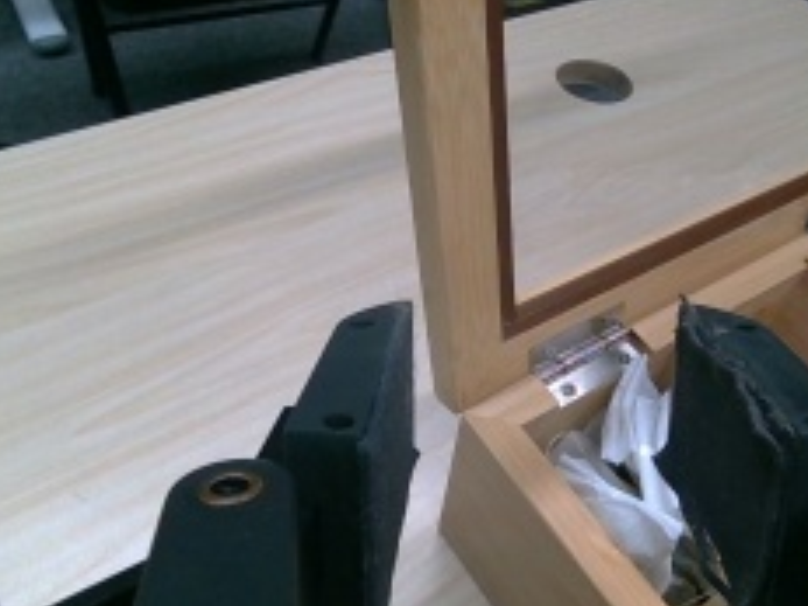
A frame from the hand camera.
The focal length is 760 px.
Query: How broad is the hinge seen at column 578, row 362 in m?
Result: 0.019 m
